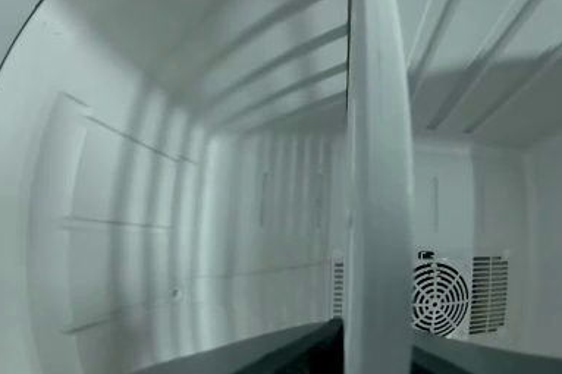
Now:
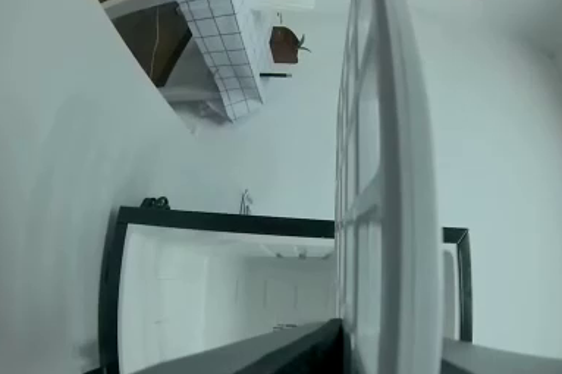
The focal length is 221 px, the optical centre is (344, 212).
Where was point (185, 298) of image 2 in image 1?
[159, 203]
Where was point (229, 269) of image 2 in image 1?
[251, 158]
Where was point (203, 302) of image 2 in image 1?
[203, 224]
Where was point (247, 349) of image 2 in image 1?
on the gripper
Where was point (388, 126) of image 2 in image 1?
moved
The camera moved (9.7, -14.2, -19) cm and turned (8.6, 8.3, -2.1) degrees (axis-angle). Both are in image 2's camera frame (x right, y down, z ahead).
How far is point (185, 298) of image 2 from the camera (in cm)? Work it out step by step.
In image 1: (159, 203)
Lens distortion: too large to triangulate
Depth ≈ 32.2 cm
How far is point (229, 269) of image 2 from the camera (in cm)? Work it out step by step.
In image 1: (251, 158)
Lens distortion: too large to triangulate
Depth ≈ 40.4 cm
